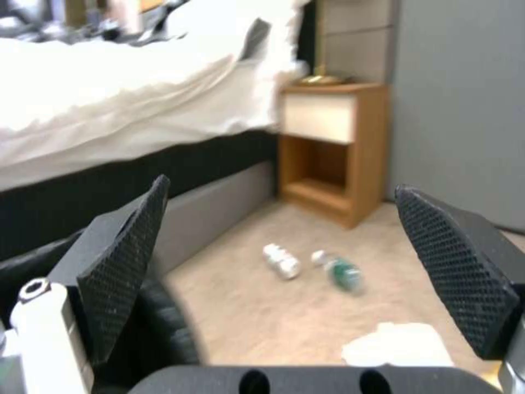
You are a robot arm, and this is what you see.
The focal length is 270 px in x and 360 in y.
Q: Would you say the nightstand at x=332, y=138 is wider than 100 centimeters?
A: No
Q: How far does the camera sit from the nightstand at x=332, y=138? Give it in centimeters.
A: Somewhere near 109.5 centimeters.
